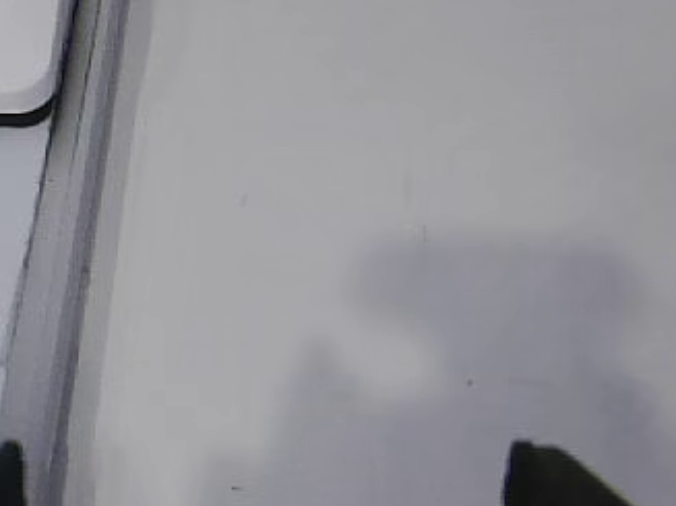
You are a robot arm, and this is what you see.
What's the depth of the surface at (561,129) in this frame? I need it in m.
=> 0.427 m
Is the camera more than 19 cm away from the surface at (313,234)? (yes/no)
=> yes
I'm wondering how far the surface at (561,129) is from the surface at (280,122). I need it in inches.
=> 4.5 in
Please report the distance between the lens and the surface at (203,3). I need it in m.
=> 0.465 m
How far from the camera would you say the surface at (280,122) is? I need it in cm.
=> 42.2 cm
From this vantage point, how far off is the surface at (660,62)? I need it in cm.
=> 45.4 cm
